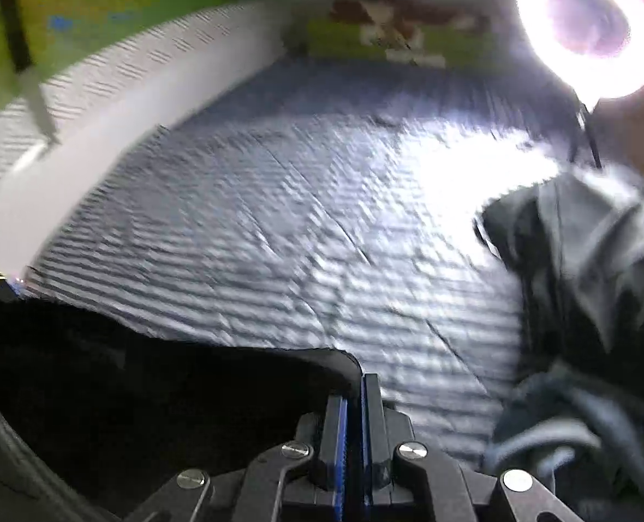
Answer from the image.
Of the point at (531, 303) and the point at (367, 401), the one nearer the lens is the point at (367, 401).
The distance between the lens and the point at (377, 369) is 32.8 centimetres.
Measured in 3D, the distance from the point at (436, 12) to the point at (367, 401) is 137.7 centimetres.
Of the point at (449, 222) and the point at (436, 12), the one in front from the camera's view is the point at (449, 222).
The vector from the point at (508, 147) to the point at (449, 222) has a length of 30.5 centimetres.
